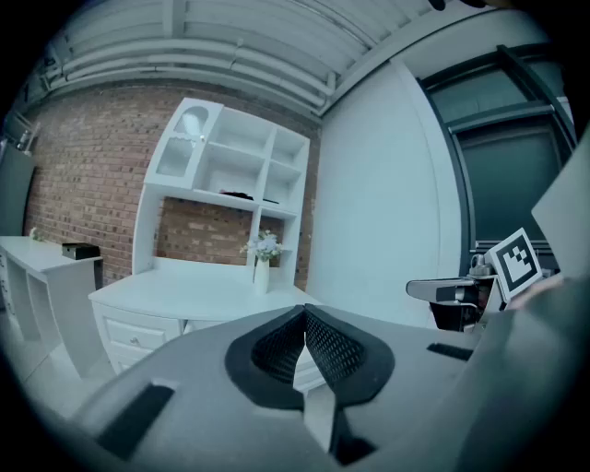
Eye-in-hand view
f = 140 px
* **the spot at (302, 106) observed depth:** 51.3 inches.
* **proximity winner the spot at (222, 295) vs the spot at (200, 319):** The spot at (200, 319).
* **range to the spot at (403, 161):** 25.2 inches.
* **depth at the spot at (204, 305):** 17.7 inches.
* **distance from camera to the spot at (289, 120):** 48.8 inches.
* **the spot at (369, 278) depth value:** 30.1 inches.
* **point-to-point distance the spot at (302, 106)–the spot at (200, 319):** 82.1 inches.
